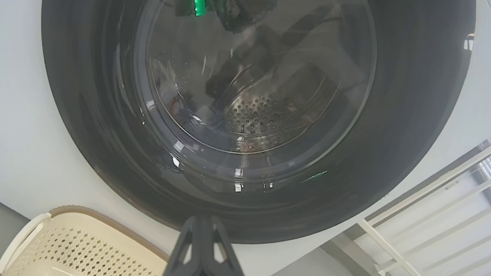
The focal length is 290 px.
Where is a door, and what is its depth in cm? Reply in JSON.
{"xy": [87, 113], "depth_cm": 35.9}
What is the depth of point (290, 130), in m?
0.402
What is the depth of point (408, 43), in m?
0.301
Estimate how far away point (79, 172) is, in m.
0.445
